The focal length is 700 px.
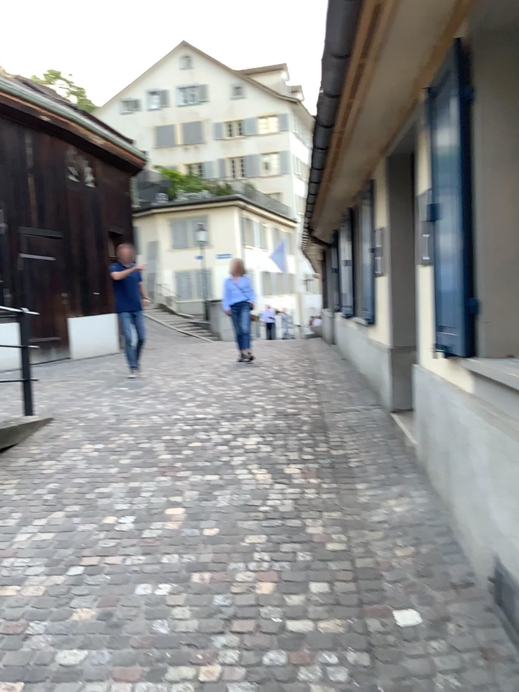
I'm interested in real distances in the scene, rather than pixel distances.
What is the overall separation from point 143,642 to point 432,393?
73.9 inches

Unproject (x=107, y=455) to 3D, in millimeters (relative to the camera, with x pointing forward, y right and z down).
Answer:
(4910, -1068, 770)

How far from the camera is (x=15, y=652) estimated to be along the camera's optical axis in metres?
2.51

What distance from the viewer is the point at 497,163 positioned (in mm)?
2716

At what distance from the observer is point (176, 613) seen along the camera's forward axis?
108 inches

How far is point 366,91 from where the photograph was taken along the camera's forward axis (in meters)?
3.84

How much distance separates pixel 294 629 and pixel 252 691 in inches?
15.1

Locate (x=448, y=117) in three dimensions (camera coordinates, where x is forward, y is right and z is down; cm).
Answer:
(285, 76, -92)

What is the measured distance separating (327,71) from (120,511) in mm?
2681

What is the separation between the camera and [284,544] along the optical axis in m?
3.32

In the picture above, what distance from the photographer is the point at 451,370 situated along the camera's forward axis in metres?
2.94

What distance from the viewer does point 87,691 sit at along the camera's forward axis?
2264mm

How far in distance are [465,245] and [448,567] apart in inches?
52.2

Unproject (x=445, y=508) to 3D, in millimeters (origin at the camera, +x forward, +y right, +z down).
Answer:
(3369, 889, 775)

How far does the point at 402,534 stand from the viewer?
3311 mm

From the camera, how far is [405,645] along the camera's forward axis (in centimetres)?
243

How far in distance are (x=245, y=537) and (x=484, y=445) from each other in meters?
1.36
